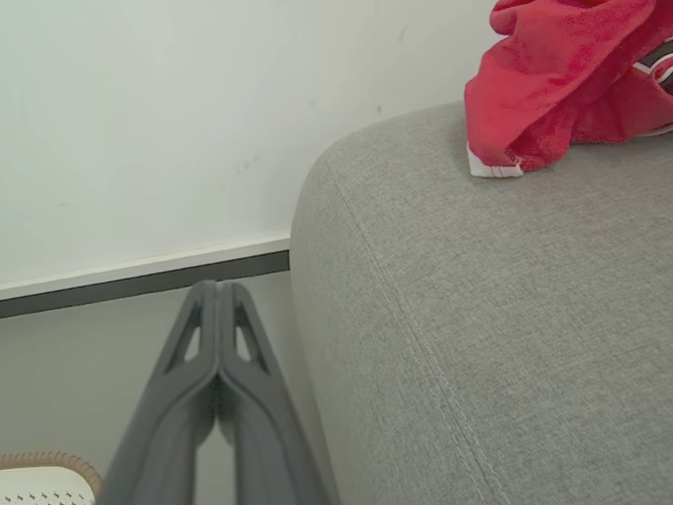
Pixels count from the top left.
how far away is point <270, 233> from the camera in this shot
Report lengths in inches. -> ~31.0 in.
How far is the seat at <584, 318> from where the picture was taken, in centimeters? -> ~25.0 cm.
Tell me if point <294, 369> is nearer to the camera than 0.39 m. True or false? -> False.
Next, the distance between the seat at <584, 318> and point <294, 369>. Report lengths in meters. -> ~0.435 m.
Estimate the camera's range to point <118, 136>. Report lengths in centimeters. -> ~63.8 cm.
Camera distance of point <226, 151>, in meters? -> ~0.693 m.
